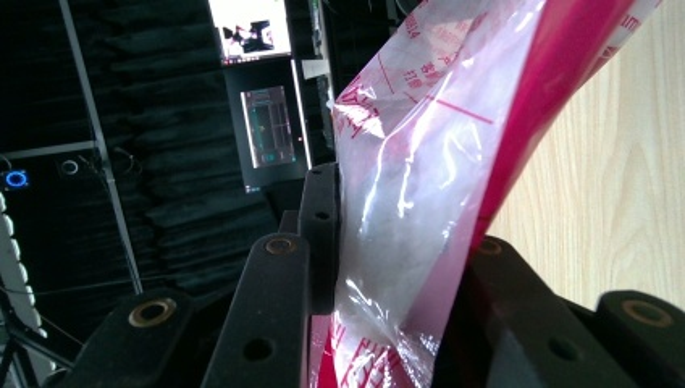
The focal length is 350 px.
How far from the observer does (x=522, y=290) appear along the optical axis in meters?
0.064

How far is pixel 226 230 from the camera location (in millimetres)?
2295

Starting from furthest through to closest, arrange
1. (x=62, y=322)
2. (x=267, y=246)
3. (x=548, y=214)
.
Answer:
(x=62, y=322) → (x=548, y=214) → (x=267, y=246)

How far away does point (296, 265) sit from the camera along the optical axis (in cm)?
7.0

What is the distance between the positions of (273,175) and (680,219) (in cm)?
172.5

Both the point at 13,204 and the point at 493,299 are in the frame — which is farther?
the point at 13,204

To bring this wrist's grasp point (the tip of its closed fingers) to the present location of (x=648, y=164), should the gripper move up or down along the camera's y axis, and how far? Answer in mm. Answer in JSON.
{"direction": "up", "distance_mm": 21}

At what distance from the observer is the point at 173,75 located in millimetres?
2099

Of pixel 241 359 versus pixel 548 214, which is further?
pixel 548 214

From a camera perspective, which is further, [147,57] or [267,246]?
[147,57]

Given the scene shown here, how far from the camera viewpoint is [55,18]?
200.0cm

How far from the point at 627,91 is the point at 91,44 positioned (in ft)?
8.535

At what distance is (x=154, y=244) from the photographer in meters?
2.303

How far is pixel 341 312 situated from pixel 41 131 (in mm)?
2768

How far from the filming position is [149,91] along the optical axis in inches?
83.34

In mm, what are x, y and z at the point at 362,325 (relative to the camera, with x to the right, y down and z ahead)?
(5, 30, 81)

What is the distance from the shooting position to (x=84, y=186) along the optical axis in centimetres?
219.8

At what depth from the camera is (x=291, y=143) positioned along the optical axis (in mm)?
1792

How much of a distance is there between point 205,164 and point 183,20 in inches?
33.45

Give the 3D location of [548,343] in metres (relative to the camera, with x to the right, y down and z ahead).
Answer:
(0.031, 0.022, 0.052)

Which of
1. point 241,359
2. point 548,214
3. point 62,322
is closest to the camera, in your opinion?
point 241,359

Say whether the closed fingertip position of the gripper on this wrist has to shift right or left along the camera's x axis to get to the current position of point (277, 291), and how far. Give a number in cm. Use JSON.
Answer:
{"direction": "left", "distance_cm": 2.1}

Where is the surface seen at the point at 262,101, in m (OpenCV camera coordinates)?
(-0.400, -0.468, 1.760)

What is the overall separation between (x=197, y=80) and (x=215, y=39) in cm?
45.8

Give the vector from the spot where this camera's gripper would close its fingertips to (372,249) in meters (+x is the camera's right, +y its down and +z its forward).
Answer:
(-0.003, 0.010, -0.034)

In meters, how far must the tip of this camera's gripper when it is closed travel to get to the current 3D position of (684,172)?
0.210

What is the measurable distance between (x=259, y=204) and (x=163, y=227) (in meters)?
0.648
